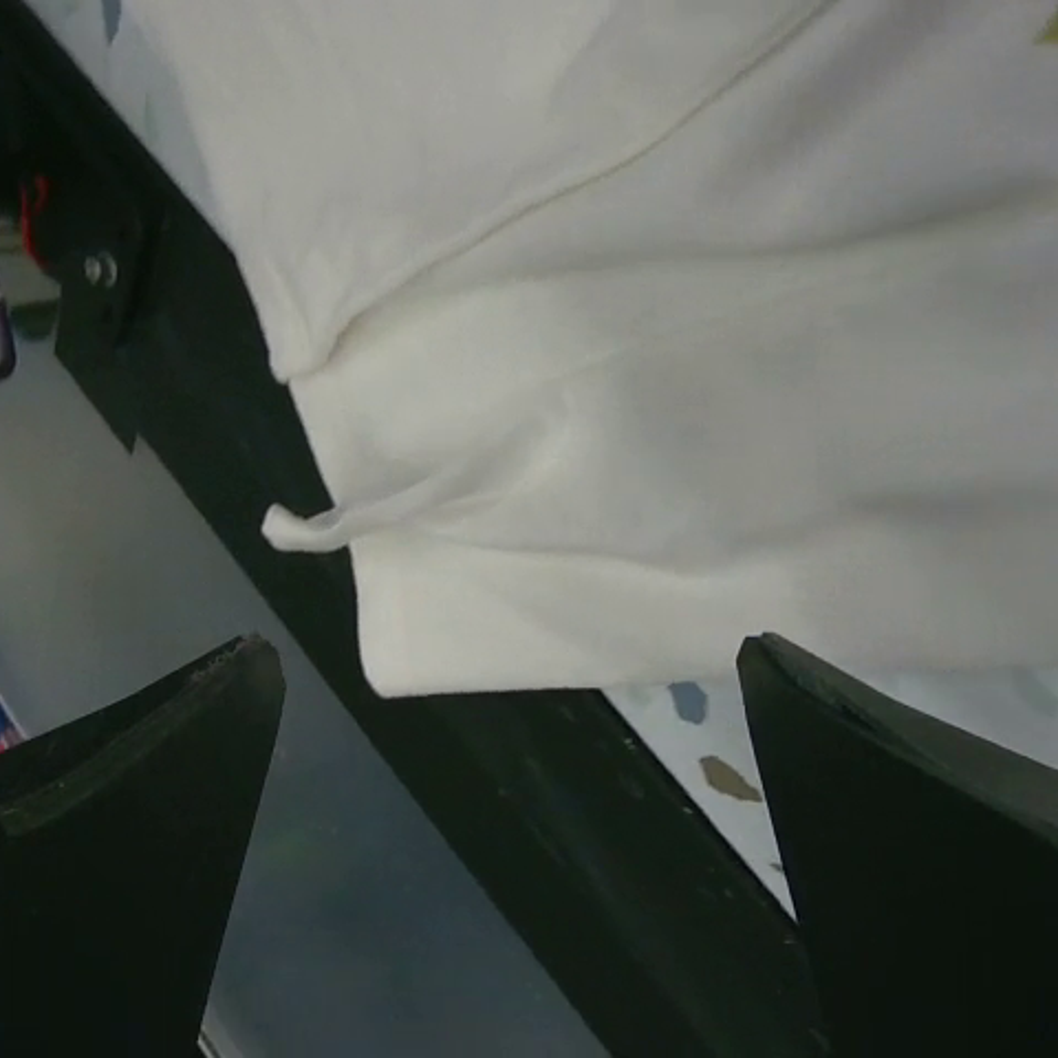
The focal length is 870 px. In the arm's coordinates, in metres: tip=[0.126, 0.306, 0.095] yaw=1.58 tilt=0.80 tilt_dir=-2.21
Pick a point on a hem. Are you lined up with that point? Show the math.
Hem: pixel (371, 640)
Spot straight below the gripper: (740, 499)
Error right in the picture ≈ -0.121 m
Error up in the picture ≈ -0.078 m
Picture right, in the arm's axes = (cos(yaw), sin(yaw)) = (cos(1.58), sin(1.58)) = (-0.009, 1.000)
Picture up, in the arm's axes = (-sin(yaw), cos(yaw)) = (-1.000, -0.009)
Move = error right × picture right + error up × picture up = -0.121 × (-0.009, 1.000) + (-0.078) × (-1.000, -0.009) = (0.079, -0.120) m
Target = tip + move = (0.126, 0.306) + (0.079, -0.120) = (0.205, 0.186) m
Distance to move = √(0.079² + (-0.120)²) = 0.144 m
Lined up (within 0.02 m)? 0.144 ≥ 0.02, so no
